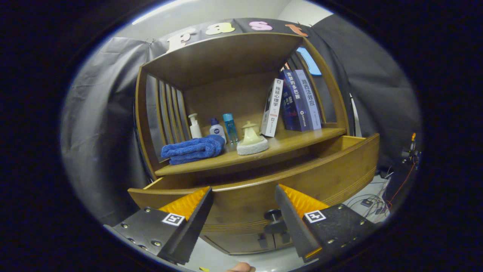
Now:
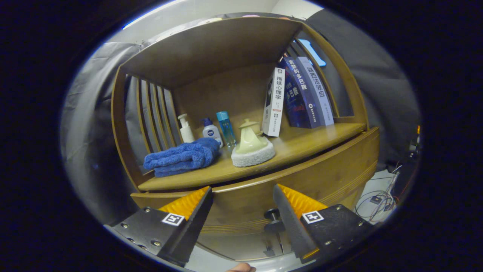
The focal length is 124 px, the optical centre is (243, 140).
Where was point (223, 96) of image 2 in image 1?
[229, 100]
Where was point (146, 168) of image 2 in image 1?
[163, 156]
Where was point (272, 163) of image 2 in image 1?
[266, 152]
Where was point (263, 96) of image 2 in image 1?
[263, 102]
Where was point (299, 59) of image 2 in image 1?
[295, 71]
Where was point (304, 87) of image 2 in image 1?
[297, 97]
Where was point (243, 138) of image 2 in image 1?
[246, 135]
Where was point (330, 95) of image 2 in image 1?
[319, 104]
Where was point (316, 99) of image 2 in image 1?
[307, 107]
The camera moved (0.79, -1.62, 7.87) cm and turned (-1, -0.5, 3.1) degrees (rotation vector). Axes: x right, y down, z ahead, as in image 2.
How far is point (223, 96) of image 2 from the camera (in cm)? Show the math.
In image 1: (229, 100)
Lens distortion: too large to triangulate
Estimated depth ≈ 49.8 cm
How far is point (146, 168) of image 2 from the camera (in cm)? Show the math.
In image 1: (163, 156)
Lens distortion: too large to triangulate
Estimated depth ≈ 21.9 cm
